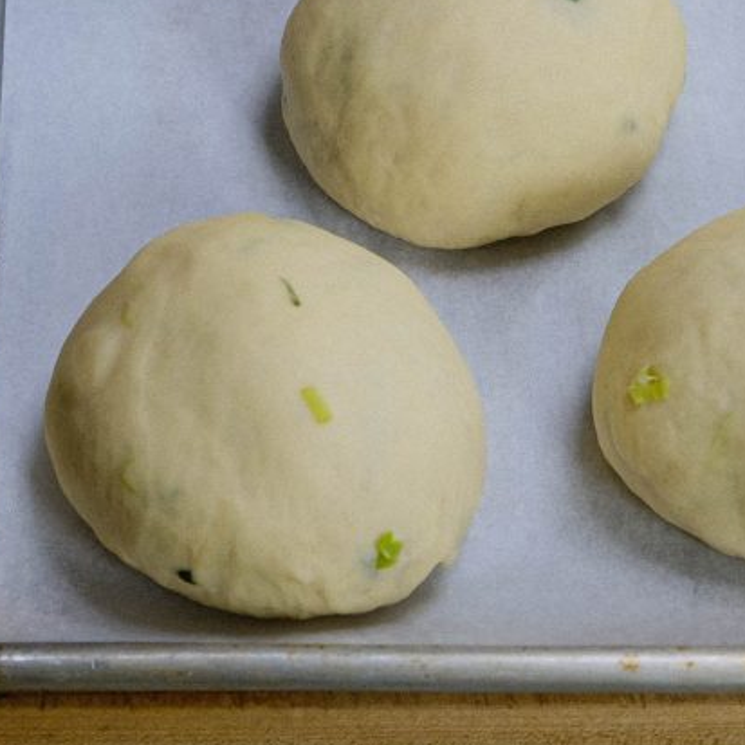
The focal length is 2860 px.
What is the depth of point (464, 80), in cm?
58.4
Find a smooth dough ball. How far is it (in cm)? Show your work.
Pixel: (267, 421)
Edge pixels: (67, 336), (473, 513)
Apparent size = √((473 − 67)² + (513 − 336)²) = 443 px
Physical size ≈ 8.5 cm
Distance from the camera = focal length × physical size / apparent size = 2860 × 8.5 / 443 = 54.9 cm
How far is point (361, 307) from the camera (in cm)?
55.8
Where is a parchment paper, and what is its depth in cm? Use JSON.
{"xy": [527, 307], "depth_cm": 59.9}
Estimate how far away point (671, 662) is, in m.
0.523
